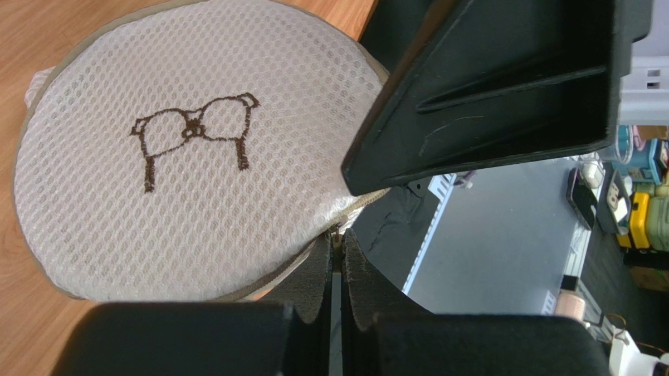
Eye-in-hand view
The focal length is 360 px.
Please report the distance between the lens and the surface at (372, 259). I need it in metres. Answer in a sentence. The depth of the surface at (372, 259) is 0.385 metres.
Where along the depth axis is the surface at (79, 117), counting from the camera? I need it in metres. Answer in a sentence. The surface at (79, 117) lies at roughly 0.152 metres from the camera.
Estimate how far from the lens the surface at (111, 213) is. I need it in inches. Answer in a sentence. The range from the camera to the surface at (111, 213) is 5.4 inches.
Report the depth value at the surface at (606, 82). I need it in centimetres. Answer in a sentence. The surface at (606, 82) is at a depth of 9.1 centimetres.
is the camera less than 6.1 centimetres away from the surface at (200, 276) no
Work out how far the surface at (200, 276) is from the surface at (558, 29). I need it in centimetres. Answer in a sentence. Going straight from the surface at (200, 276) to the surface at (558, 29) covers 13.5 centimetres.
